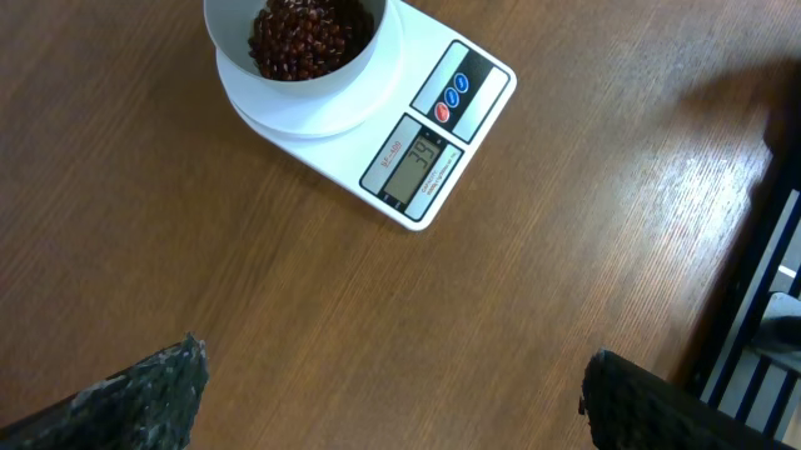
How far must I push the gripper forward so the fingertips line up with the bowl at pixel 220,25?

229 mm

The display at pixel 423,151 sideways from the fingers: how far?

Right by 17 mm

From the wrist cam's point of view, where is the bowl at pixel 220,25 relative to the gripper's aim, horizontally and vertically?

Left by 120 mm, up by 74 mm

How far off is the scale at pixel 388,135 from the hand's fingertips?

241 mm

